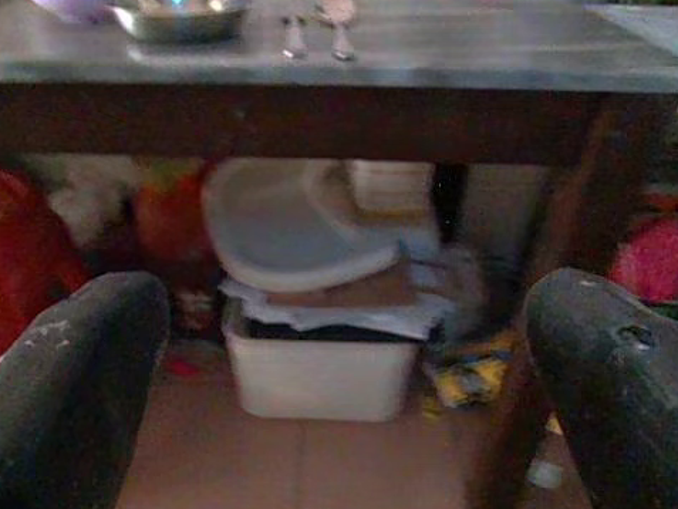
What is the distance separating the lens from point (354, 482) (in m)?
0.895

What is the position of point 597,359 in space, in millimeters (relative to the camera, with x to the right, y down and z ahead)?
(35, 14, 79)

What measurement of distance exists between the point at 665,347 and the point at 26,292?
759mm

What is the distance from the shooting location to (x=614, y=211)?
0.532 meters

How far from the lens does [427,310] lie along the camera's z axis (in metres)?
0.877

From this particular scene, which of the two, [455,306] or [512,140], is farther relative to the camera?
[455,306]

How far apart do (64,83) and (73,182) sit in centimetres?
58.5

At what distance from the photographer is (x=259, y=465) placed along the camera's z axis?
0.914 m

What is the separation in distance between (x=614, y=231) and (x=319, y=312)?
1.458ft

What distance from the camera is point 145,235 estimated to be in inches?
41.05

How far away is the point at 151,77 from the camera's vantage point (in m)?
0.450

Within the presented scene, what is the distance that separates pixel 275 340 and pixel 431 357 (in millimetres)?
280

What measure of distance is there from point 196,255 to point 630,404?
1.004 meters

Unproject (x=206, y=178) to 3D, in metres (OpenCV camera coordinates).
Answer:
(-0.252, -0.145, 1.097)

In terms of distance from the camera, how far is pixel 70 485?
0.064 meters

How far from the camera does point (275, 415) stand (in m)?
0.981

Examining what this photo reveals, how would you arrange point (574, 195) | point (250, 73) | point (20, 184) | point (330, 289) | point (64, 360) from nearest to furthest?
point (64, 360)
point (250, 73)
point (574, 195)
point (20, 184)
point (330, 289)

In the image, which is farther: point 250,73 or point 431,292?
point 431,292

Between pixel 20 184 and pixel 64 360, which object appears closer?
pixel 64 360

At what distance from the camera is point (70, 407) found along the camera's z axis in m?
0.063

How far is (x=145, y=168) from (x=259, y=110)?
2.000 feet

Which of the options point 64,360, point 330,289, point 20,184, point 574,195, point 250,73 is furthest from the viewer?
point 330,289

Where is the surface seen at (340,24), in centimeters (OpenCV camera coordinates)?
(0.1, -22.0, 55.7)
